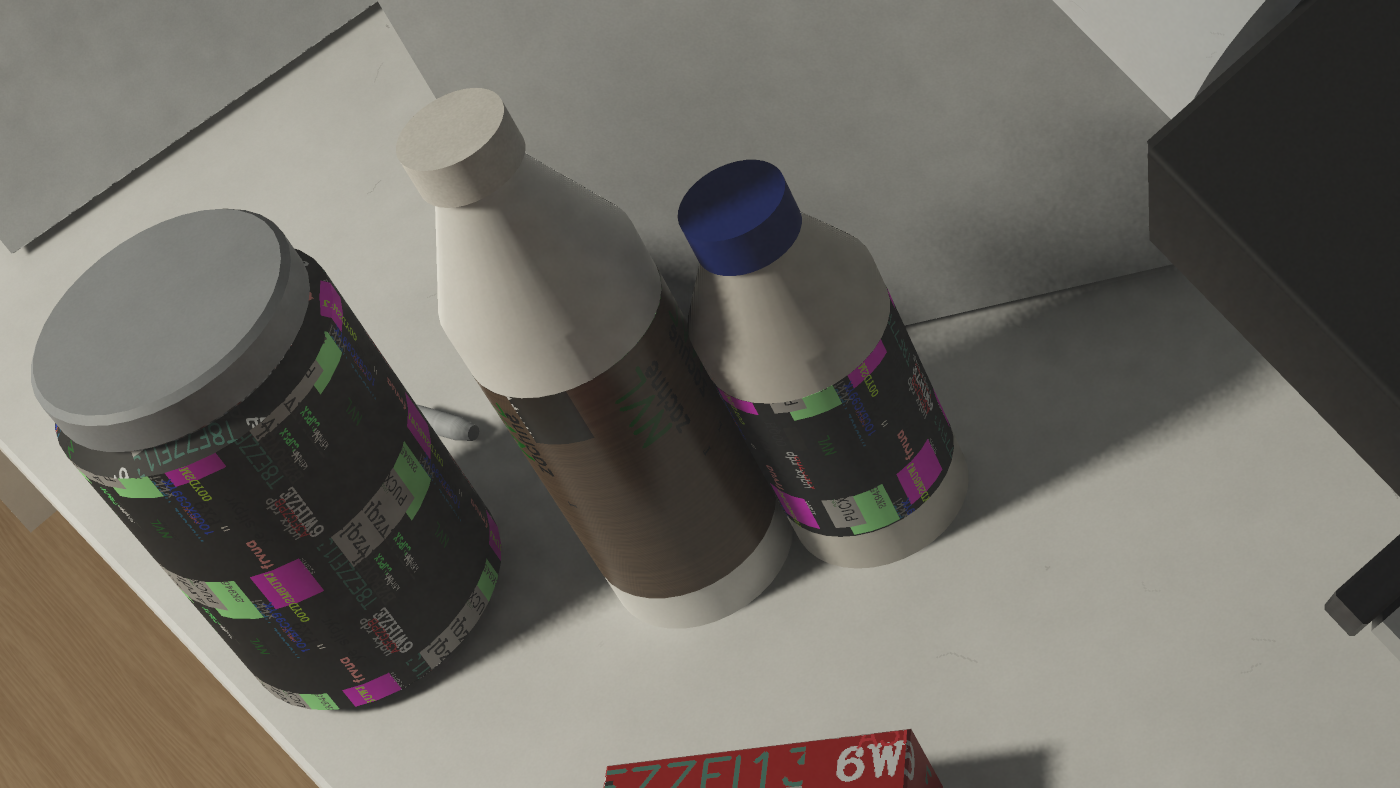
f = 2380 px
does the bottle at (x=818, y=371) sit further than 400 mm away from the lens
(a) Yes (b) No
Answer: a
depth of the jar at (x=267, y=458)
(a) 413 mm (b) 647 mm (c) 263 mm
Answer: b
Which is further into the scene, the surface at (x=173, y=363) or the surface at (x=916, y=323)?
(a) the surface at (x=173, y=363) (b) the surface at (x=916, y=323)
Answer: b
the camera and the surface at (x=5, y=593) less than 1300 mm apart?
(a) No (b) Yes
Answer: a
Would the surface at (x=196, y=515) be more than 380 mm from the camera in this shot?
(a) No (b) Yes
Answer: b
